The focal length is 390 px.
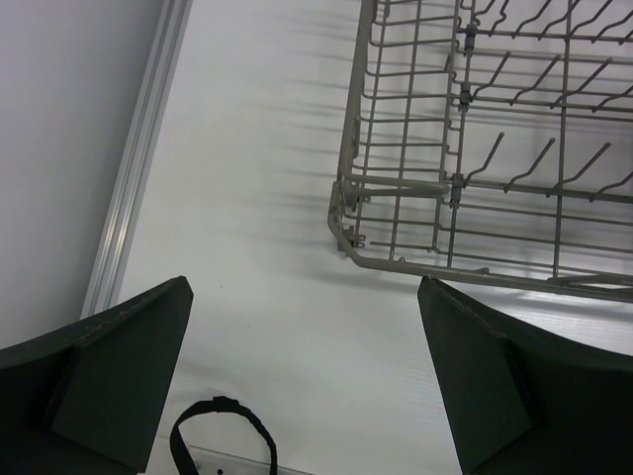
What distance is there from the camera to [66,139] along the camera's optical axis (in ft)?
1.66

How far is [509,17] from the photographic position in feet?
1.56

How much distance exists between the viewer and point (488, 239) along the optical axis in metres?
0.43

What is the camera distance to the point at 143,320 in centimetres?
10.9

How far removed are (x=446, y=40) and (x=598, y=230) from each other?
0.918 feet

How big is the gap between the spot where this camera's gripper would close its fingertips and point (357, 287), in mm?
302

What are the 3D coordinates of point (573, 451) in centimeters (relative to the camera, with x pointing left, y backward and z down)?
(-4.2, -6.3, 3.5)

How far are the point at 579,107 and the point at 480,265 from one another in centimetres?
21.7

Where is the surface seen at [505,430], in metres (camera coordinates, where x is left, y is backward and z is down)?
(-0.039, -0.080, 0.040)

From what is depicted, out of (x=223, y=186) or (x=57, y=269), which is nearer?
(x=223, y=186)

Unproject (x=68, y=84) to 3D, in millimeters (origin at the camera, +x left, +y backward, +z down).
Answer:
(324, -495, -198)

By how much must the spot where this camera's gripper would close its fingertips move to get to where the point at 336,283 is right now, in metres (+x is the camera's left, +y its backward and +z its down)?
(-0.026, -0.299, 0.034)

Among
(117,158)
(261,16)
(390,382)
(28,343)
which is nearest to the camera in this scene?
(28,343)

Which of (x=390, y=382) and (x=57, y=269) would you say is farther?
(x=57, y=269)

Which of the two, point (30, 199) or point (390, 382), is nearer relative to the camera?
point (390, 382)

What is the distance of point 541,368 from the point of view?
0.07 metres

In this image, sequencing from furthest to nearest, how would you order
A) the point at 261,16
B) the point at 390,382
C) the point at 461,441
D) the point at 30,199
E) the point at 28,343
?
1. the point at 261,16
2. the point at 30,199
3. the point at 390,382
4. the point at 461,441
5. the point at 28,343

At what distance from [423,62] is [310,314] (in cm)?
33.9

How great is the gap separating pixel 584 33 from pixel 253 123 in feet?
1.37

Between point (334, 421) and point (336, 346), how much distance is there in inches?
3.10

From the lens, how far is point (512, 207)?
437mm

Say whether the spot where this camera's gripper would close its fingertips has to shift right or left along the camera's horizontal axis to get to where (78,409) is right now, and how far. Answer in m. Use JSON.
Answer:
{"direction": "left", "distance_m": 0.044}

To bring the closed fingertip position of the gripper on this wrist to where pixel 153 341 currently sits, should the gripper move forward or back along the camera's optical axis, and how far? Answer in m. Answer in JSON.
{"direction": "back", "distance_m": 0.034}

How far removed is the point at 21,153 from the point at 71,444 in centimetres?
49.7

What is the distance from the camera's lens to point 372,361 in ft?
1.40

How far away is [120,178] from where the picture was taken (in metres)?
0.52

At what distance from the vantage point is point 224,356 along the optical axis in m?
0.45
